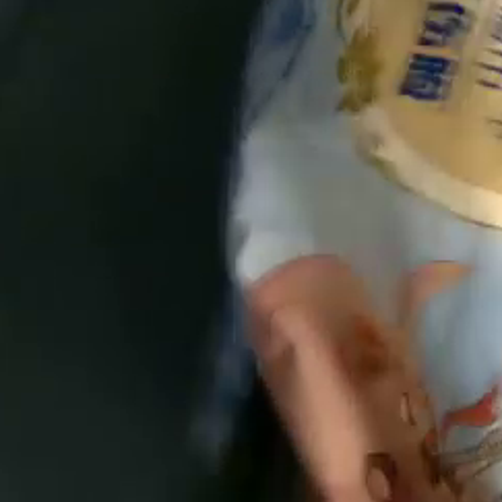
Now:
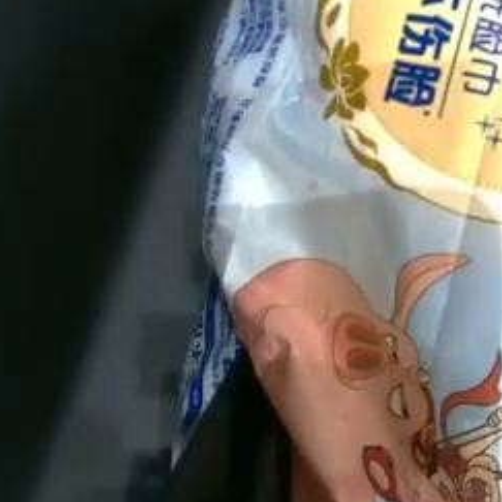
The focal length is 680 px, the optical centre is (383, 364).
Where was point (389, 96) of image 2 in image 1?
moved
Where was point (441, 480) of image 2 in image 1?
moved
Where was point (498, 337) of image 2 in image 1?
moved
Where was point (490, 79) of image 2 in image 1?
moved
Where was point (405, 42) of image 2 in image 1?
moved
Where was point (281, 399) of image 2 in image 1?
on the gripper
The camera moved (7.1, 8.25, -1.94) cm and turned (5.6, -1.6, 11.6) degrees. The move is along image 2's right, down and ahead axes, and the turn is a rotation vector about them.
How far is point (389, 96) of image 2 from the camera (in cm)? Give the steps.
Match in image 1: it moved, so can't triangulate
Depth by eye ~ 9.1 cm
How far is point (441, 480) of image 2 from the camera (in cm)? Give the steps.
Match in image 1: it moved, so can't triangulate
Depth by eye ~ 9.1 cm
